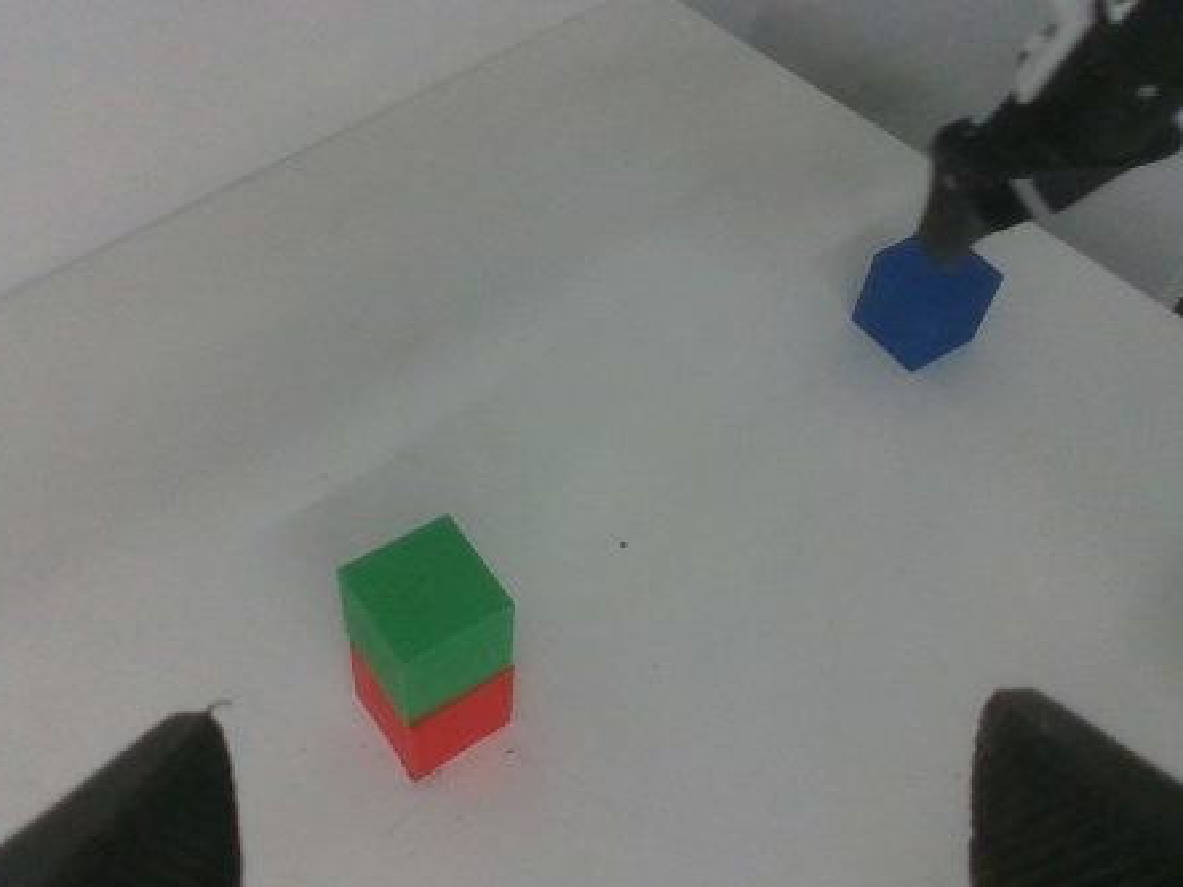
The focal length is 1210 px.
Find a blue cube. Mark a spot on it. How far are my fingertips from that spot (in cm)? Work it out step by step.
Where the fingertips would meet: at (614, 777), depth ≈ 11.9 cm
Blue cube: at (922, 305), depth ≈ 65.0 cm
Forward = object depth − fingertip depth = 65.0 − 11.9 = 53.1 cm
Right of the fingertips ≈ 18.2 cm
Down from the fingertips ≈ -12.6 cm
Distance = √(forward² + right² + down²) = √(53.1² + 18.2² + (-12.6)²) = 57.5 cm
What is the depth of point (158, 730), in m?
0.11
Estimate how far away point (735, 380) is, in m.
0.66
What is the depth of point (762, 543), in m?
0.60
